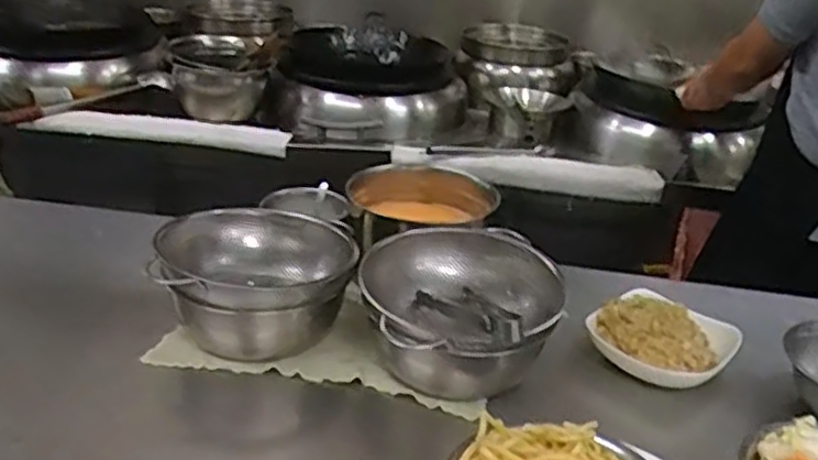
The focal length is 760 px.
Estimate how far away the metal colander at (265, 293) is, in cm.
87.6
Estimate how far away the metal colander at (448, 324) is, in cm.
83.5
